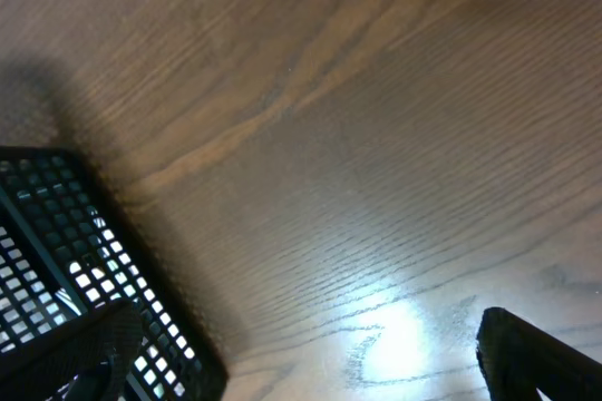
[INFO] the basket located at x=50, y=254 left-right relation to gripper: left
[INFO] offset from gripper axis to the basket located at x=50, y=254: 17.2 centimeters left and 6.2 centimeters down
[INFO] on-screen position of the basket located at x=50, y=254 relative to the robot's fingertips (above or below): above
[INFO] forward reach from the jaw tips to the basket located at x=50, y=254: 12.9 centimeters
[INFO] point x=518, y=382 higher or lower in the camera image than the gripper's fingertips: lower
